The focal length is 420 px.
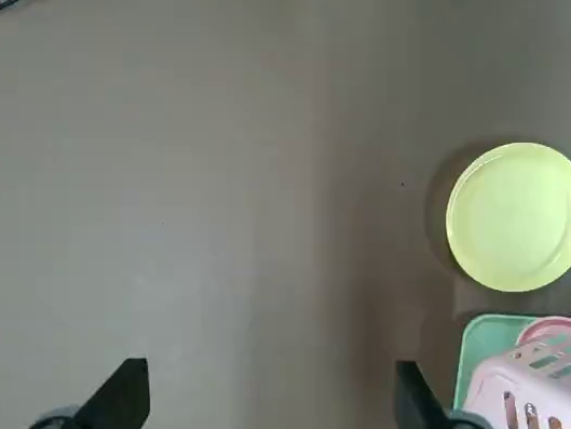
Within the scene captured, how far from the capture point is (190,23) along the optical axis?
0.51m

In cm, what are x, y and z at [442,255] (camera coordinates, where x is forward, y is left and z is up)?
(52.7, -20.0, -5.2)

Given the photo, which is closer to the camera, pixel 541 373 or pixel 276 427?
pixel 541 373

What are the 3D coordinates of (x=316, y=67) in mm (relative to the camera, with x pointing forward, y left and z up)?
(510, -38, 177)

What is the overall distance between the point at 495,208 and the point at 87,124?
0.51m

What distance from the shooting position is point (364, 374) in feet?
1.76

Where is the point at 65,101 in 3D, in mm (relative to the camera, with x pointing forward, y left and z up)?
(511, 263, 136)

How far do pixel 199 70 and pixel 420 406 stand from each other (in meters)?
0.48

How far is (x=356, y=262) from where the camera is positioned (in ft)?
1.73

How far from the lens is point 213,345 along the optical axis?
532 millimetres

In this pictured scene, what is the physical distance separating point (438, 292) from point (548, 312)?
0.15 metres

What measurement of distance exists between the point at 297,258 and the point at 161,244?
0.17 meters

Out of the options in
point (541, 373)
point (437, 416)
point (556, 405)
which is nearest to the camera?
point (437, 416)

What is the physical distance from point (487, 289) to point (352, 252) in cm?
18.4

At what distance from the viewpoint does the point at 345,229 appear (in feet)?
1.72

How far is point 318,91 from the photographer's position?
51.2cm

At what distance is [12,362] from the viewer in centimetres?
53.2

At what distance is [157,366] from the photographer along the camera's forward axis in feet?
1.75

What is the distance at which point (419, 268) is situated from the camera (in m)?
0.53

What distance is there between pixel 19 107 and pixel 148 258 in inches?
9.26

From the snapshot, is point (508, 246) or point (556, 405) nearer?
point (556, 405)

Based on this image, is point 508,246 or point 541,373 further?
point 508,246

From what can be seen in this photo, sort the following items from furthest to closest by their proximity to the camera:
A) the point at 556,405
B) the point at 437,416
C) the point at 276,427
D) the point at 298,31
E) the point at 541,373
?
the point at 276,427 > the point at 298,31 > the point at 541,373 > the point at 556,405 > the point at 437,416
